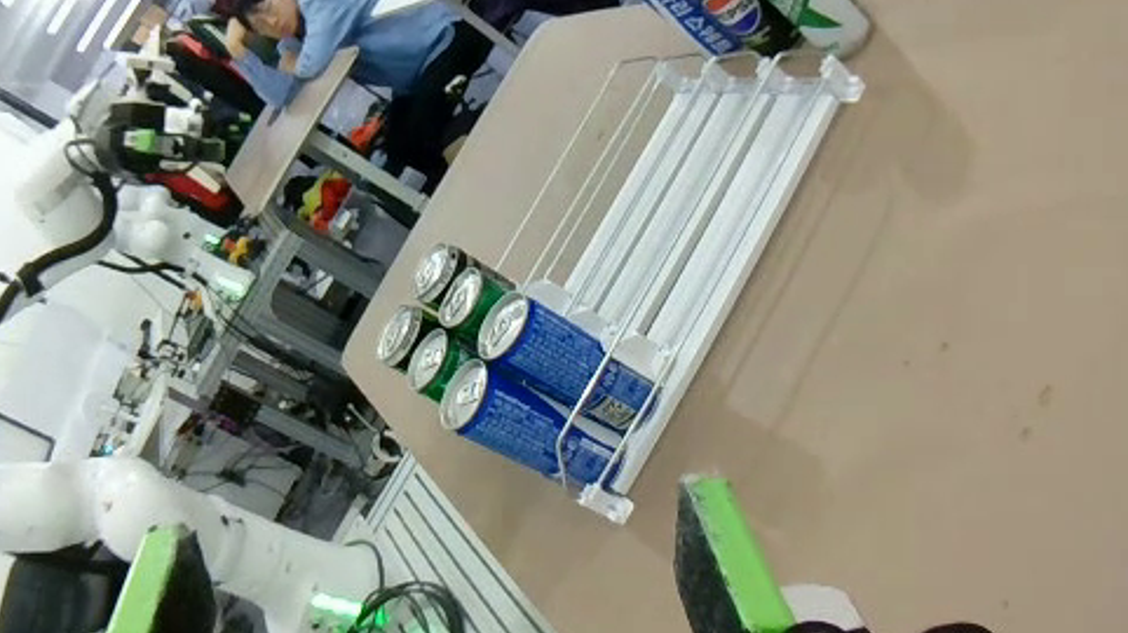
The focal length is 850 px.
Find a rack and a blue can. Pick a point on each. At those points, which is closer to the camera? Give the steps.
Rack: at (650, 254), depth: about 71.7 cm
Blue can: at (526, 338), depth: about 55.8 cm
Depths: 55.8 < 71.7
Closer: blue can
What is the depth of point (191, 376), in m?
2.826
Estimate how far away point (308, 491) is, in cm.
339.6
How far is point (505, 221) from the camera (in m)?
0.998
